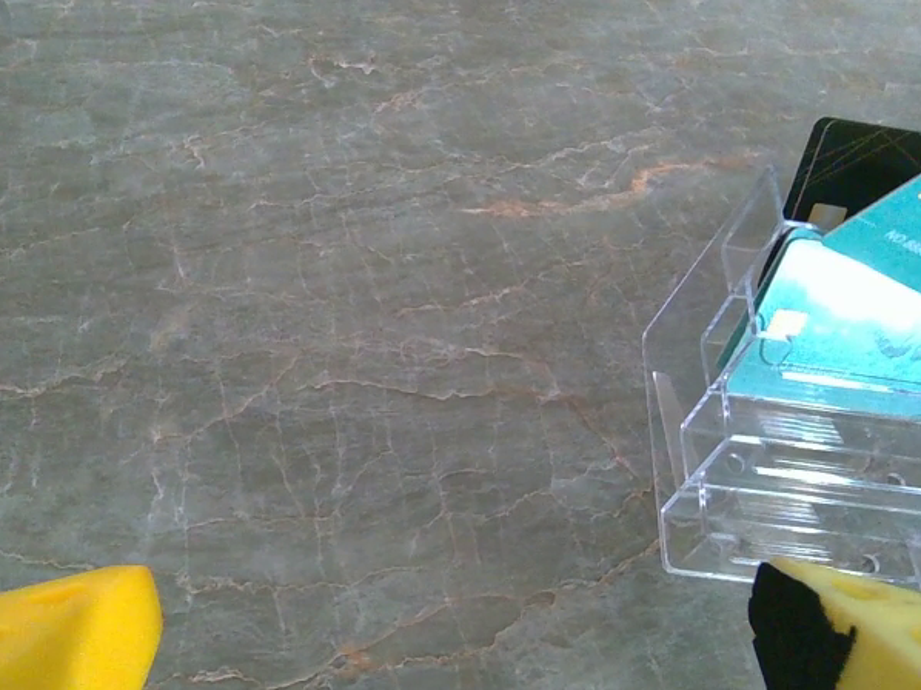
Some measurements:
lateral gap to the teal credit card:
125 millimetres to the right
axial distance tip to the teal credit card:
109 millimetres
